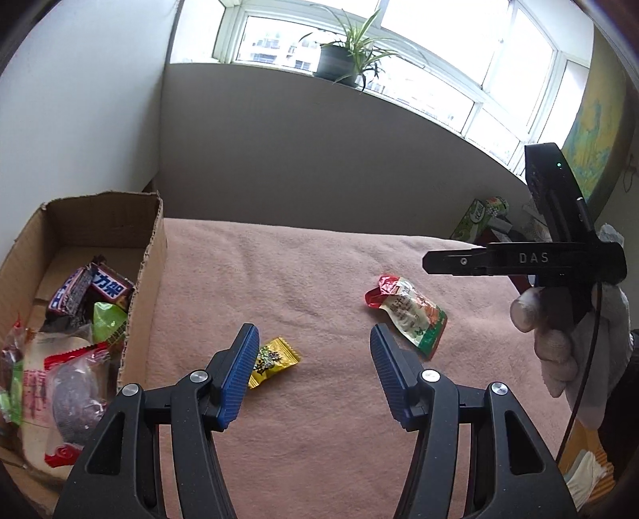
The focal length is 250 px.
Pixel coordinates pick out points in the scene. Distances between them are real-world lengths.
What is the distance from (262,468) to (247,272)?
6.89 inches

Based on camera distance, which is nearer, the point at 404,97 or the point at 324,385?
the point at 324,385

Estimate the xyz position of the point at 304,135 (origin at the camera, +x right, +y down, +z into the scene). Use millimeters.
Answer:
(-27, -343, 589)

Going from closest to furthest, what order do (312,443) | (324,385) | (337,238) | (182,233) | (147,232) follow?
(312,443) → (324,385) → (147,232) → (182,233) → (337,238)

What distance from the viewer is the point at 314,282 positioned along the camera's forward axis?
0.249m

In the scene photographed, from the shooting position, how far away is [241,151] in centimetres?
58.9

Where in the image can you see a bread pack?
[40, 359]

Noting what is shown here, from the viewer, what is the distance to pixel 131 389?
0.061 m

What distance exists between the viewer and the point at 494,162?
69.6 cm

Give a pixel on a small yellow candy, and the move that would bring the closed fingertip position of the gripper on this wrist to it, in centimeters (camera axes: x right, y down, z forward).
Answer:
(276,359), offset (-2.8, 3.6, 4.3)

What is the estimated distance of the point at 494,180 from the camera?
0.754m

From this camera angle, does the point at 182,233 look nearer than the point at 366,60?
Yes

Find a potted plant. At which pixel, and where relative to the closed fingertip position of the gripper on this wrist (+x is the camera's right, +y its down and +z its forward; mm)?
(340, 60), offset (70, -597, 370)

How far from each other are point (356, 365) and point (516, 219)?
1.269 metres

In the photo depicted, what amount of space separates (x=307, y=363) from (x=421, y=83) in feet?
5.378

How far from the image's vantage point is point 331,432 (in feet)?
0.496

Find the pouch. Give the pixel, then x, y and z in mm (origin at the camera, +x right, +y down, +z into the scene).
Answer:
(407, 313), at (96, 50, 237)

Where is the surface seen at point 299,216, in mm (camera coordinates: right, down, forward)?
(-47, -154, 771)

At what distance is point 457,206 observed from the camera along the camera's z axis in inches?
32.54

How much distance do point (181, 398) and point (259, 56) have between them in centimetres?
144.2

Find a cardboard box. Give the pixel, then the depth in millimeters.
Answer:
(154,256), 159 millimeters

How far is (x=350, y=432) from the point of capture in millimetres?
154
